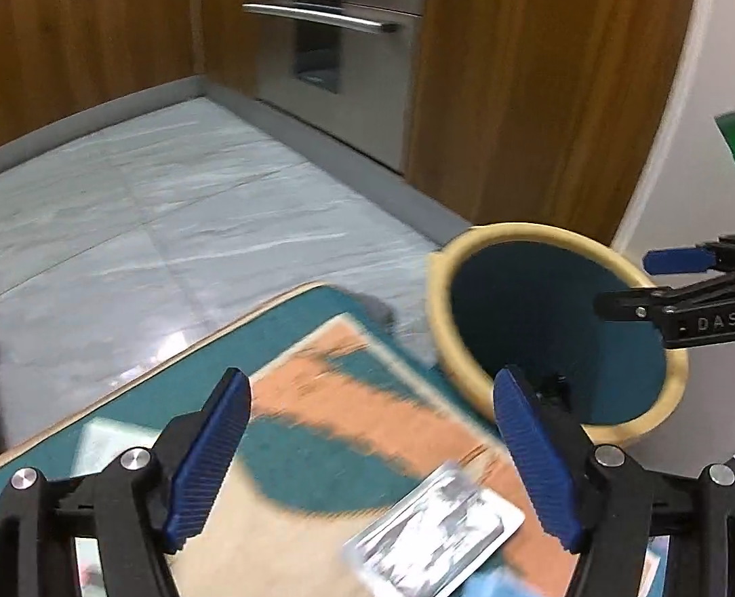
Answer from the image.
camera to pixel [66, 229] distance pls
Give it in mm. 792 millimeters from the camera.
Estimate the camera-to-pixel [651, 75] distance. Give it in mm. It's roughly 356 millimeters from the lens.
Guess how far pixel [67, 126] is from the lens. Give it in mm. That's 1088 millimeters.
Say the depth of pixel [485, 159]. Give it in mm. It's roughly 619 millimeters from the lens.
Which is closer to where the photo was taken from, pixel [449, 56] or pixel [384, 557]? Pretty sure it's pixel [384, 557].
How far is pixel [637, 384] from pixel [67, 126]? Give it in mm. About 1664 millimeters apart.
